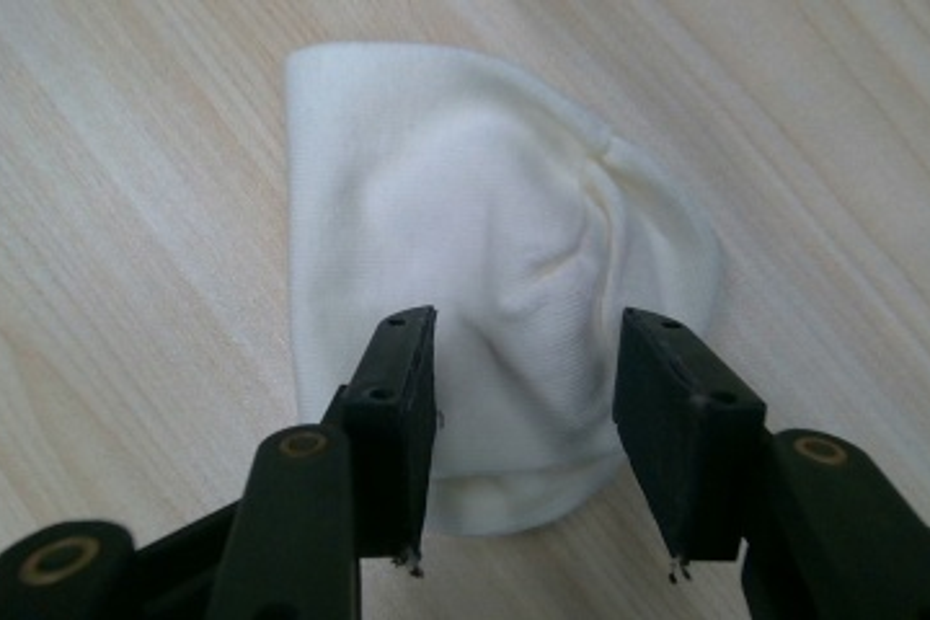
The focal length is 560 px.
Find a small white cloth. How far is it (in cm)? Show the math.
Pixel: (481, 210)
Edge pixels: (502, 63), (502, 530)
Apparent size = 530 - 63 = 467 px
Actual size ≈ 9.8 cm
Depth = focal length * actual size / apparent size = 560 * 9.8 / 467 = 11.8 cm
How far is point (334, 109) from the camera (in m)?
0.118
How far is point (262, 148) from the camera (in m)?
0.123
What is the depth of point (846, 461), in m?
0.064
